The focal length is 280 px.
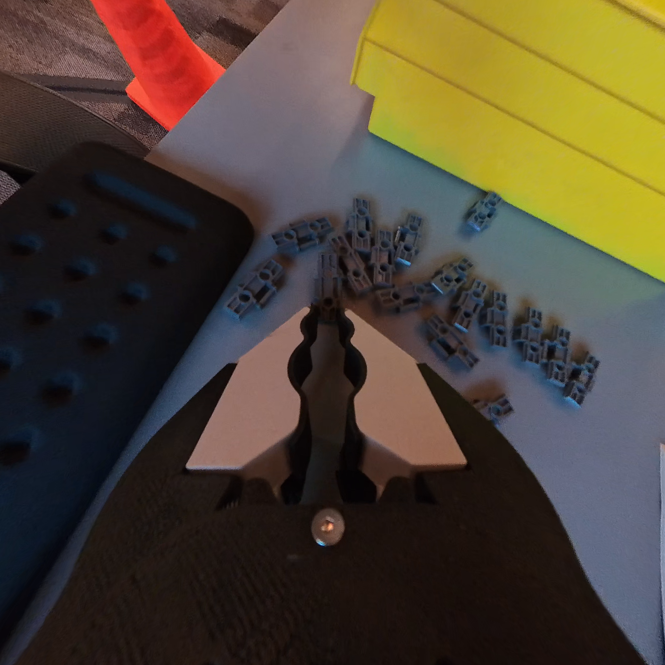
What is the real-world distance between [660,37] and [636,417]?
19.2 centimetres

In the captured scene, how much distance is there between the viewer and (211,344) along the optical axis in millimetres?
141

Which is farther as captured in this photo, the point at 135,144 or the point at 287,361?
the point at 135,144

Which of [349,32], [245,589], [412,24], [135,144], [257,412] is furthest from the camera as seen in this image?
[135,144]

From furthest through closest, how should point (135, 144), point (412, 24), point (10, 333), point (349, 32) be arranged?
point (135, 144), point (349, 32), point (412, 24), point (10, 333)

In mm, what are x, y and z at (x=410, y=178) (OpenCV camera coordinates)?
(56, -110, 199)

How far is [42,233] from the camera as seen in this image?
121 millimetres

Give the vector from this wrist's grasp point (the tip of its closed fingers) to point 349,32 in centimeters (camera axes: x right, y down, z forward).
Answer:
(1.6, -23.9, 8.1)

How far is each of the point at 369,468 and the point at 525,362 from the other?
5.55 inches

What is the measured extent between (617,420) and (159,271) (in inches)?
10.62

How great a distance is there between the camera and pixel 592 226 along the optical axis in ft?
0.640

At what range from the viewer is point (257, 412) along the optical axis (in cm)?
7.7

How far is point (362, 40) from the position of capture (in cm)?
15.3

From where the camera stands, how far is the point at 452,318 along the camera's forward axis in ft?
0.562

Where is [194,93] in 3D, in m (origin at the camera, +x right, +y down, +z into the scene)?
(-0.460, -0.796, 0.930)

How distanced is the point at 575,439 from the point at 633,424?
1.79 inches

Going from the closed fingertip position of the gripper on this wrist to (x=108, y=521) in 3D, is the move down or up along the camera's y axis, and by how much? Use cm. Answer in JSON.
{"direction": "down", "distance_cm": 5.0}

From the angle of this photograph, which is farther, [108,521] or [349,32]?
[349,32]

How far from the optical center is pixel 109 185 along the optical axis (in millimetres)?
135

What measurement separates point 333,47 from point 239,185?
0.525 feet

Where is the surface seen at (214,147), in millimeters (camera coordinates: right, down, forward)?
(-74, -116, 176)

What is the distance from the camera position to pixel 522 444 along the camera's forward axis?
6.13 inches

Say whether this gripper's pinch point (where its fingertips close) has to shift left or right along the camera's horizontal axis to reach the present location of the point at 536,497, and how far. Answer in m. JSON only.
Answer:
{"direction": "right", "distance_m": 0.044}

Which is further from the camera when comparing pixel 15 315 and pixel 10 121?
pixel 10 121

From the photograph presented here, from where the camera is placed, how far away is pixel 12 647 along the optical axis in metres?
0.098

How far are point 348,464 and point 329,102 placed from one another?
245 mm

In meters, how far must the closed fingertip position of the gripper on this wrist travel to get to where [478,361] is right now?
0.095
